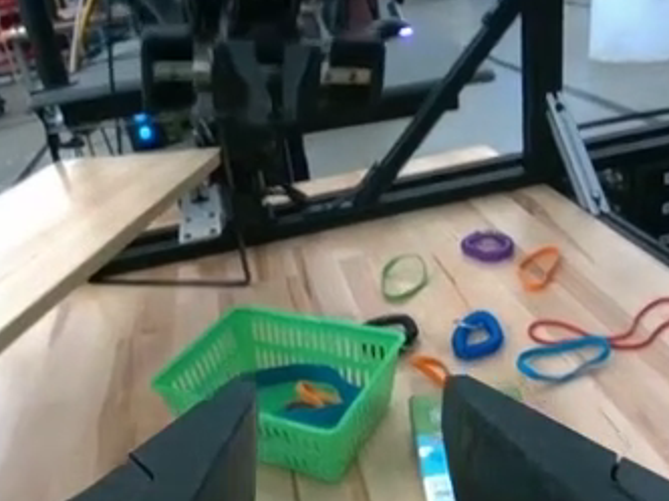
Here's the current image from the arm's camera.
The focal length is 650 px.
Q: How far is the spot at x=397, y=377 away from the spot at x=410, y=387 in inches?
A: 0.7 inches
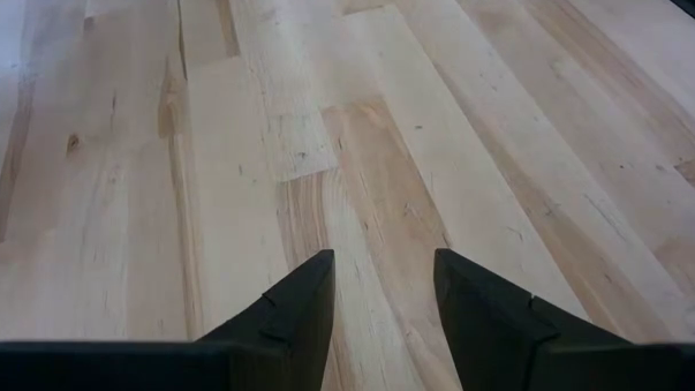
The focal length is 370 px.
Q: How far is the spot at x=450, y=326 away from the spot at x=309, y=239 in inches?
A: 4.8 inches
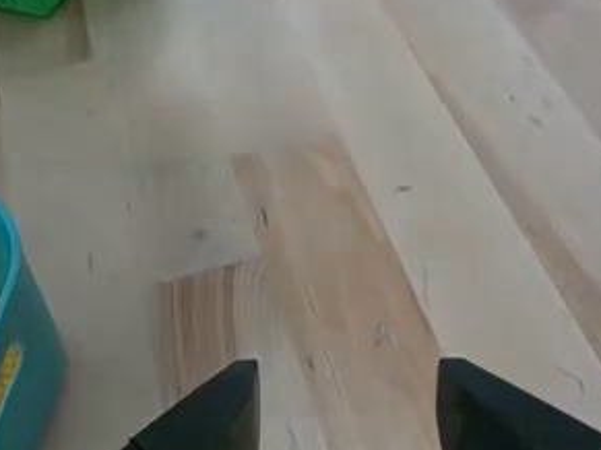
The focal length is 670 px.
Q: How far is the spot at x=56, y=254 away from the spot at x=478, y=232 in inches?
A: 5.8 inches
